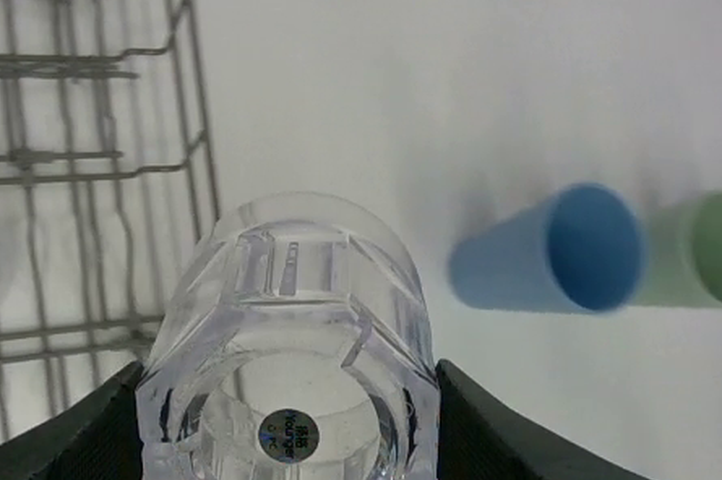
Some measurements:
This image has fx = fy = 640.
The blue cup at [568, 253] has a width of 0.074 m.
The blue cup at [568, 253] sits 0.471 m from the camera.
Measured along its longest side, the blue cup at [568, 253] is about 0.136 m.
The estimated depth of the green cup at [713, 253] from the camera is 0.488 m.
